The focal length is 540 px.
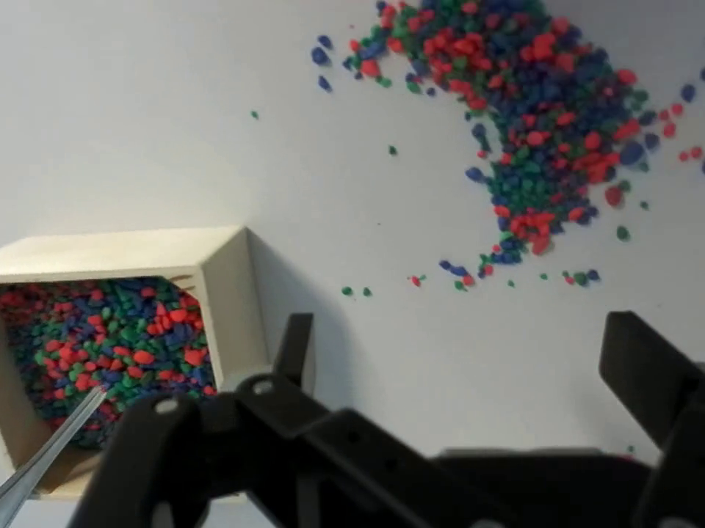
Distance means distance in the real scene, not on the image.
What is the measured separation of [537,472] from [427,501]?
0.03 meters

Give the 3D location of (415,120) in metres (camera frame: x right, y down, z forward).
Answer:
(0.031, -0.070, 0.261)

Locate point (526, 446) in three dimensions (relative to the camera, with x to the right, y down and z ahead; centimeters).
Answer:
(10.5, 11.0, 32.2)

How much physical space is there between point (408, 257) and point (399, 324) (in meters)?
0.04

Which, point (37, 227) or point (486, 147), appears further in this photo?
point (37, 227)

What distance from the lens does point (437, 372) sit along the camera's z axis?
1.021ft

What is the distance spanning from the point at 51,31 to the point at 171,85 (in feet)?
0.21

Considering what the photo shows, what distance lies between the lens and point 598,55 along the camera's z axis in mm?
240

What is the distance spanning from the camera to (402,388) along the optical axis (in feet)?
1.05

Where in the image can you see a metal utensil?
(39, 463)

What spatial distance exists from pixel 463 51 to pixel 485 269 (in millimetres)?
109

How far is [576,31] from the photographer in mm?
238

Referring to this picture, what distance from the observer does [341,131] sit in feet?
0.88

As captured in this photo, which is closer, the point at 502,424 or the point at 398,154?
the point at 398,154

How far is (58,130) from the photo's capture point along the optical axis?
0.940 feet

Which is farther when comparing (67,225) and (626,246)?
(67,225)

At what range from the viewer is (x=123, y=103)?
27.7cm

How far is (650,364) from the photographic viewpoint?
134 millimetres
